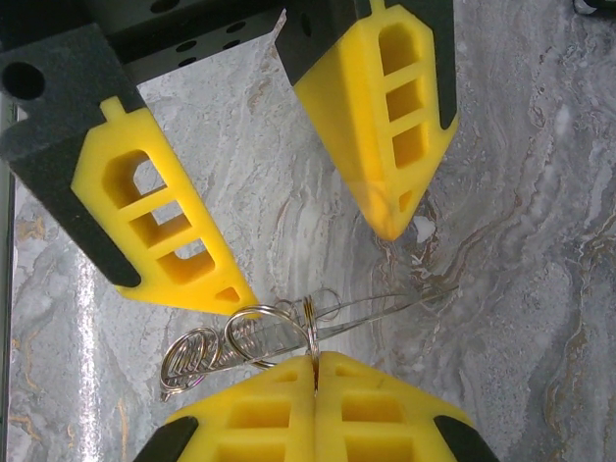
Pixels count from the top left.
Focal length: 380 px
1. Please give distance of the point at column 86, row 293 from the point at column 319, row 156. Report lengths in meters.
0.191 meters
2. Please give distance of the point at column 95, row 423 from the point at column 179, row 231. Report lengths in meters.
0.220 meters
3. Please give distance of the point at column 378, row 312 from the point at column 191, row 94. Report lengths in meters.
0.218 meters
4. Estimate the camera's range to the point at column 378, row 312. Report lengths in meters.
0.281 meters
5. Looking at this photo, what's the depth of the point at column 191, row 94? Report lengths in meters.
0.296 meters
